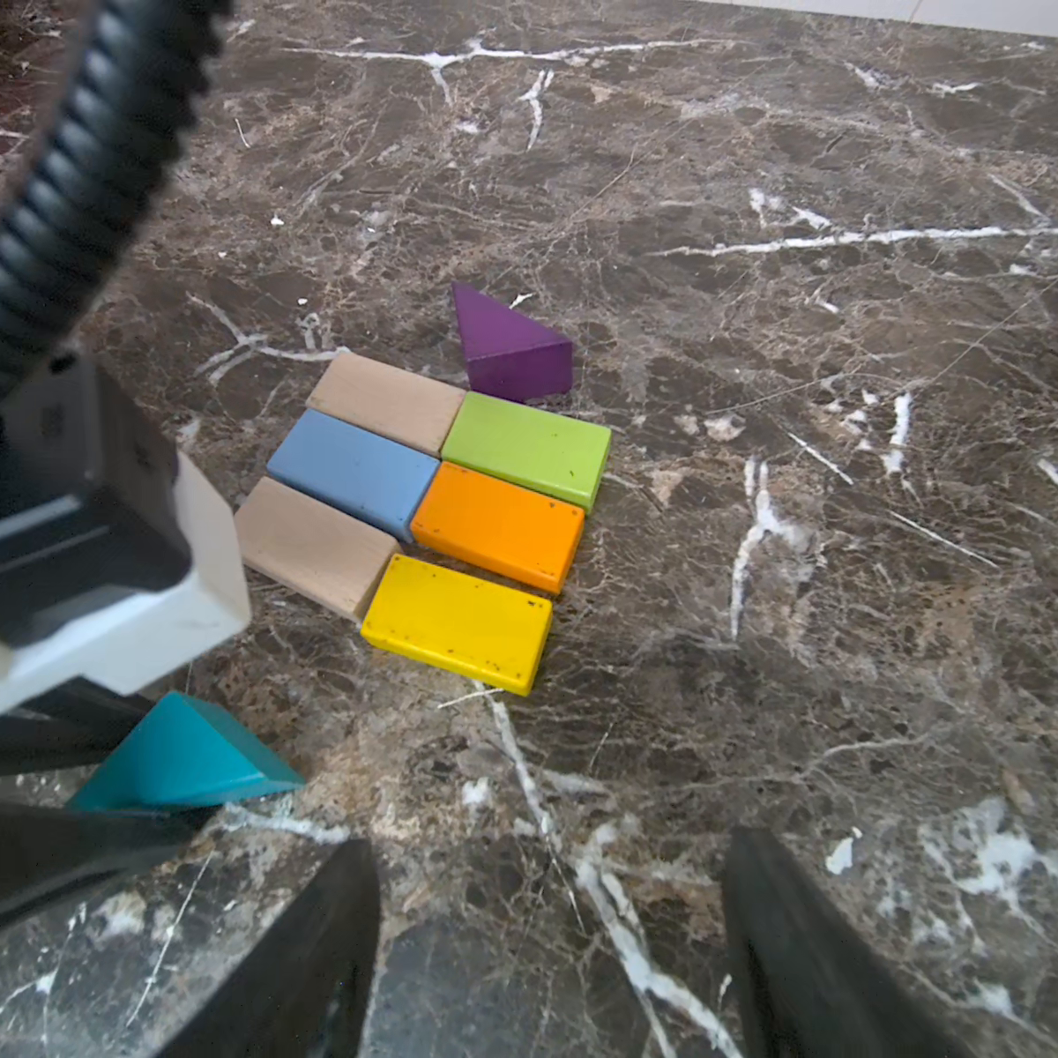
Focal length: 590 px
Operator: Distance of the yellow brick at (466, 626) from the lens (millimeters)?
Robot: 198 millimeters
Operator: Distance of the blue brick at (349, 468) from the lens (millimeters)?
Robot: 224 millimeters
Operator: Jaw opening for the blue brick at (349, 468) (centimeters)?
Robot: 3.1 centimeters
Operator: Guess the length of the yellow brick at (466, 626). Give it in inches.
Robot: 2.3 inches
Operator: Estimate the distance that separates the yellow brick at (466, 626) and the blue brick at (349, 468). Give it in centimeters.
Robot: 7.5 centimeters
